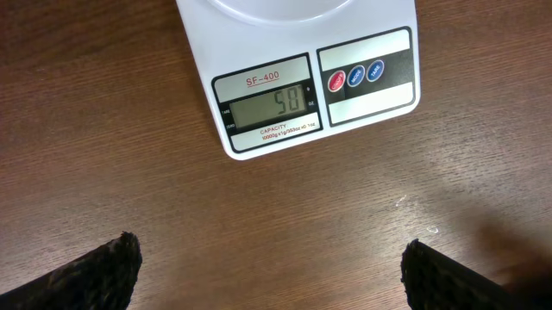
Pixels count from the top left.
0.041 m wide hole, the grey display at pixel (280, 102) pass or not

yes

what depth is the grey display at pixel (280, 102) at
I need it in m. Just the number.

0.196

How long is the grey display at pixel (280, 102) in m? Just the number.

0.051

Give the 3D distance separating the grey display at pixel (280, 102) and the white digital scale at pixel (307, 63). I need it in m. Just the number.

0.032

